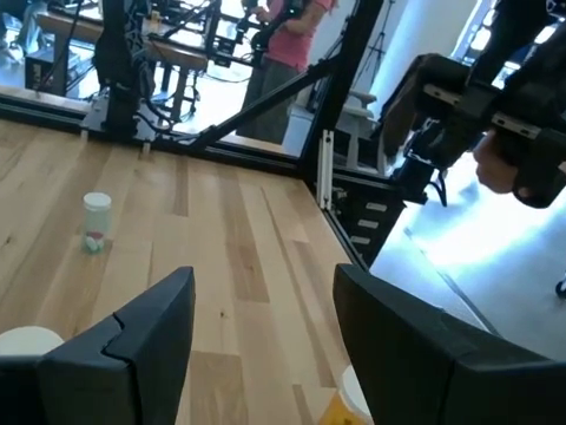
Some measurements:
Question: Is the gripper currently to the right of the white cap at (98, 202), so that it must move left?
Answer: yes

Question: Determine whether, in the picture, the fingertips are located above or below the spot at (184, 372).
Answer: above

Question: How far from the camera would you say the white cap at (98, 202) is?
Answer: 38.7 cm

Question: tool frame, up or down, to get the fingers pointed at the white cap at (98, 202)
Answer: down

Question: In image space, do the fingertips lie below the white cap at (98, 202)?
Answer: yes

